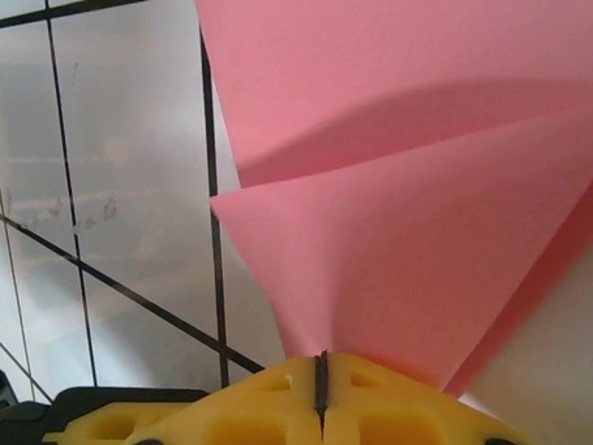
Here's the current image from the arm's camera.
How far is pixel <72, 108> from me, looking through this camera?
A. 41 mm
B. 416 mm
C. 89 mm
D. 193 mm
D.
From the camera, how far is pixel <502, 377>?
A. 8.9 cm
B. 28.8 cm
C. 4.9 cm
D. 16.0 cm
A.
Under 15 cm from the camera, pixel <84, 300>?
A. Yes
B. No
B.
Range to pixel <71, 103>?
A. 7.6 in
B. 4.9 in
A.
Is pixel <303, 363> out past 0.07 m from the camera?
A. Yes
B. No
A.
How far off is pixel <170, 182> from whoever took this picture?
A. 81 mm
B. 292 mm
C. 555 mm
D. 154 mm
D.
